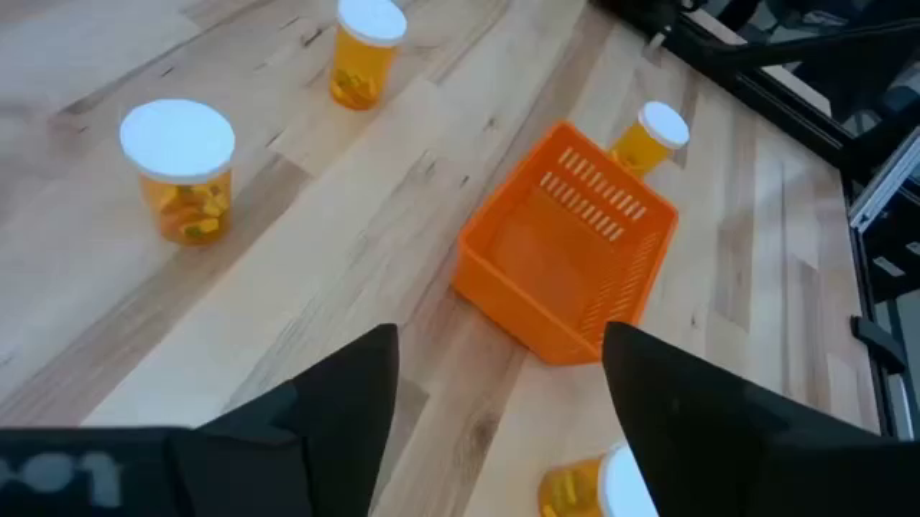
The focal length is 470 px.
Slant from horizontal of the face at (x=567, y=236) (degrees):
2 degrees
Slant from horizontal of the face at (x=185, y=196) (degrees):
85 degrees
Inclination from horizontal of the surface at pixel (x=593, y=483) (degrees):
76 degrees
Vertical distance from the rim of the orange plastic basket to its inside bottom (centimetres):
5.4 centimeters
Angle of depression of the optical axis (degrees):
53 degrees
